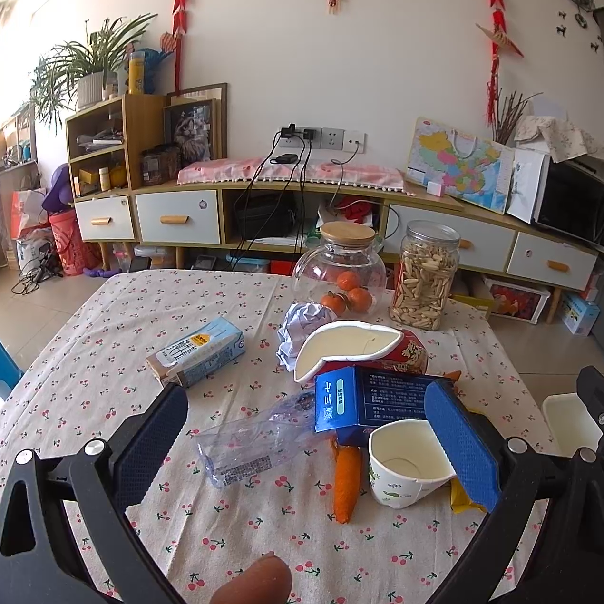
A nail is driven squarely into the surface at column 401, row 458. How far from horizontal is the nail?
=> Approx. 38 deg.
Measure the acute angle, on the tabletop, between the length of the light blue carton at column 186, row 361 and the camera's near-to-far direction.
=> Approx. 42 deg.
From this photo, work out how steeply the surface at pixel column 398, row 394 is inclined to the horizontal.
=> Approx. 17 deg.
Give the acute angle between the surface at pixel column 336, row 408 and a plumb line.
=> Approx. 55 deg.
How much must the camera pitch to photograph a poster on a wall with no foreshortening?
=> Approx. 33 deg.
